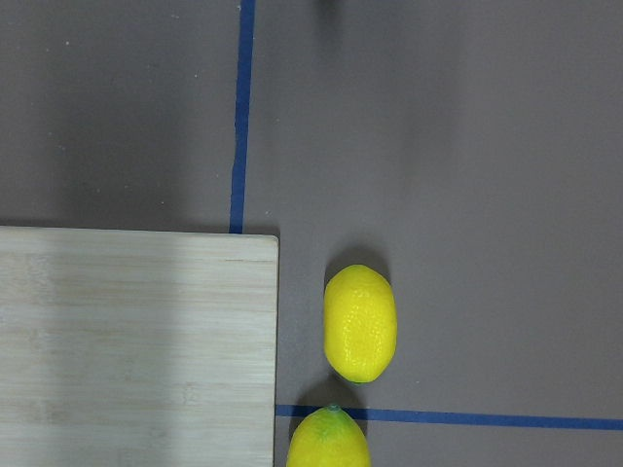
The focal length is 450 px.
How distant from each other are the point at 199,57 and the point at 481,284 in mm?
269

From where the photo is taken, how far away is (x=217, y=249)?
32.9 cm

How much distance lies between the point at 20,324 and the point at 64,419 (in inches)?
3.12

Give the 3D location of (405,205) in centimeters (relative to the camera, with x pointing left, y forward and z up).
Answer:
(-7.0, 33.8, 2.0)

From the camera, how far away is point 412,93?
0.327m

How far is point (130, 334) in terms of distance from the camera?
1.099 feet

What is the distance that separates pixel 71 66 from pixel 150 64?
5.5 centimetres

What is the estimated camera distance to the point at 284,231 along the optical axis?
13.31 inches

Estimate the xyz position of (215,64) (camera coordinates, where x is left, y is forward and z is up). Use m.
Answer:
(0.069, 0.321, 0.119)

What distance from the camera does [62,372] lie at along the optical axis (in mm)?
335

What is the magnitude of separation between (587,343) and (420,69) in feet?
0.827

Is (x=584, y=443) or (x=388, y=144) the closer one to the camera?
(x=388, y=144)

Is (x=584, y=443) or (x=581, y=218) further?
(x=584, y=443)

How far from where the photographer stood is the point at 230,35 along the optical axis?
318 millimetres

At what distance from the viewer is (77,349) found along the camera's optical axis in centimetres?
33.4

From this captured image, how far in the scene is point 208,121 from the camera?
326 millimetres

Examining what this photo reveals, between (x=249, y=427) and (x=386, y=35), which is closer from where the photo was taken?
(x=386, y=35)

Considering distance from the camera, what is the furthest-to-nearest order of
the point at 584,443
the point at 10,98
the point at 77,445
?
the point at 584,443, the point at 77,445, the point at 10,98

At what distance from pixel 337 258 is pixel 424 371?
0.115 m

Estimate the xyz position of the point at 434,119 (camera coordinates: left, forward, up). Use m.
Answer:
(-0.089, 0.330, 0.083)

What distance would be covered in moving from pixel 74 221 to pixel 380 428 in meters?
0.285

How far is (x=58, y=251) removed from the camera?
325mm

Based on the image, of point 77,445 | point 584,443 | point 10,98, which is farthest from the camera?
point 584,443
